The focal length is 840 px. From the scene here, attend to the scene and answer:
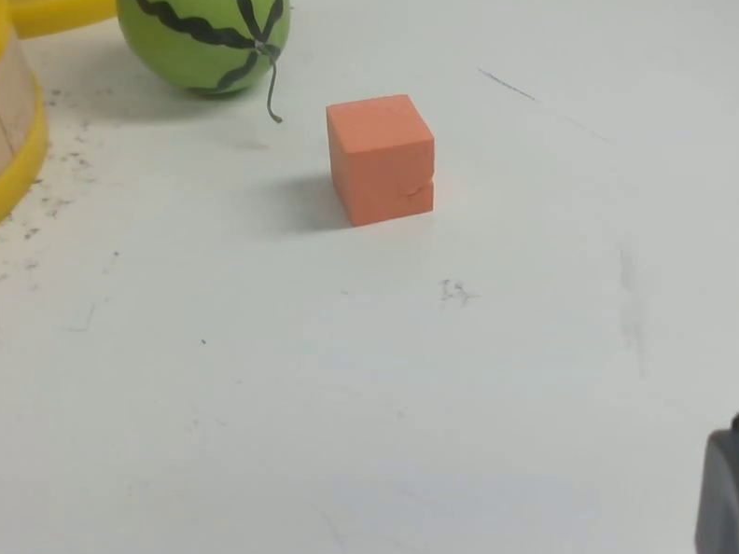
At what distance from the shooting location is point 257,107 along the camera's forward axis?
40.9 centimetres

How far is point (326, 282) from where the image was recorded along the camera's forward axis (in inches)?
12.39

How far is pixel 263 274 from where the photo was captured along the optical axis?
1.046 ft

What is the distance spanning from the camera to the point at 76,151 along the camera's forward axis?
384 mm

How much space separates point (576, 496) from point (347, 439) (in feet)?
0.232

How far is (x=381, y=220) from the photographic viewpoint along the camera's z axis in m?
0.340

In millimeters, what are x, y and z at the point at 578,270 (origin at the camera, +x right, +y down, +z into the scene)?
(79, -3, 314)

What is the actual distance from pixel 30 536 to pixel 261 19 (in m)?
0.235

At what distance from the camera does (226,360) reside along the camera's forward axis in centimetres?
28.7

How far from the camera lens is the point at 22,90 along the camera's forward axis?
1.175 ft

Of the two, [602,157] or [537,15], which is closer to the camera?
[602,157]

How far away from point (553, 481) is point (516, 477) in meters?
0.011

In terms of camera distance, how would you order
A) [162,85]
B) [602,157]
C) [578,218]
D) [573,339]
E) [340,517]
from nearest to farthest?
[340,517] < [573,339] < [578,218] < [602,157] < [162,85]

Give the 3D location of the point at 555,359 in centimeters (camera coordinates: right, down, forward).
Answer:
(6.3, 2.8, 28.1)

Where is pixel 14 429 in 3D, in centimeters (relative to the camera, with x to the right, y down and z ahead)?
(-10.8, 4.7, 27.0)

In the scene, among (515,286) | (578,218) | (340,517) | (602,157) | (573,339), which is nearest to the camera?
(340,517)

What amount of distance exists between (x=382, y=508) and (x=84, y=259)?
15.8 cm

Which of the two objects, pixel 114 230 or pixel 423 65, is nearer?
pixel 114 230

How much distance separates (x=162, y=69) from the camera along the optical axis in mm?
389

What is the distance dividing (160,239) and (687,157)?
0.742ft

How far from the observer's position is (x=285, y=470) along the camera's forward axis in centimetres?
25.3

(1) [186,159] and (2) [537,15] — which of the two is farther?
(2) [537,15]

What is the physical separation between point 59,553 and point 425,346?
0.125 meters
